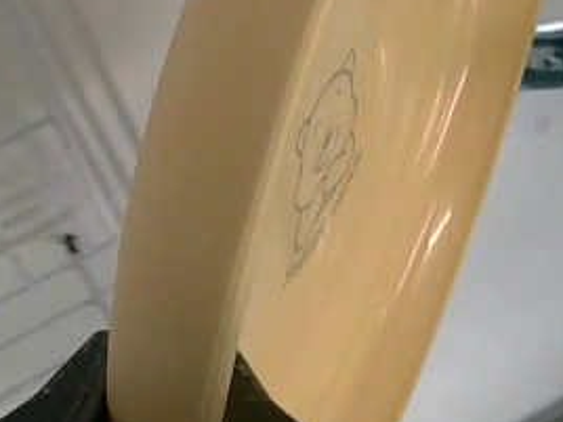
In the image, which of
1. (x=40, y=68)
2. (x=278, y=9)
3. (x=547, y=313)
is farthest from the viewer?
(x=547, y=313)

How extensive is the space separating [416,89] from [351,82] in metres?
0.046

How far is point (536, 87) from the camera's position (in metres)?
0.408

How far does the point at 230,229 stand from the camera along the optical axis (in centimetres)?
8.4

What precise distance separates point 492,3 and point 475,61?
0.054 feet

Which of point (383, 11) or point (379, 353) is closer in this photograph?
point (383, 11)

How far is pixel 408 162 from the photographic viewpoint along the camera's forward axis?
0.759ft

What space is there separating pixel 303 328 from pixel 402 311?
0.183 ft

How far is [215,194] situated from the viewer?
0.084 meters

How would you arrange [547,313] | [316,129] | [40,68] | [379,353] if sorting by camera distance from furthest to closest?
[547,313], [40,68], [379,353], [316,129]

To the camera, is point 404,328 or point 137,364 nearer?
point 137,364

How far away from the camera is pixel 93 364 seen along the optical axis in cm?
12.1

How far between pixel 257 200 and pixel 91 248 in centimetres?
29.9

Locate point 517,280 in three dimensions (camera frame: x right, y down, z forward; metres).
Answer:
(0.130, 0.039, 0.473)

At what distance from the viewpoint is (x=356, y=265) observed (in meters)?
0.218

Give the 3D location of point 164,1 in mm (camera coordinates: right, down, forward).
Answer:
(-49, -87, 346)

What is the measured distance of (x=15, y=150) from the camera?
34.1 cm

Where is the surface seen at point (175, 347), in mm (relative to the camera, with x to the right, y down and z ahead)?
(-12, 15, 89)

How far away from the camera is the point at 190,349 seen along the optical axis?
0.089 metres

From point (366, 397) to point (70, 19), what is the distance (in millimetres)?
199

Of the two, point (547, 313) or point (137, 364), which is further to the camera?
point (547, 313)

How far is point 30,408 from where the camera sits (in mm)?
102

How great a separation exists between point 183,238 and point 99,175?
0.283 meters
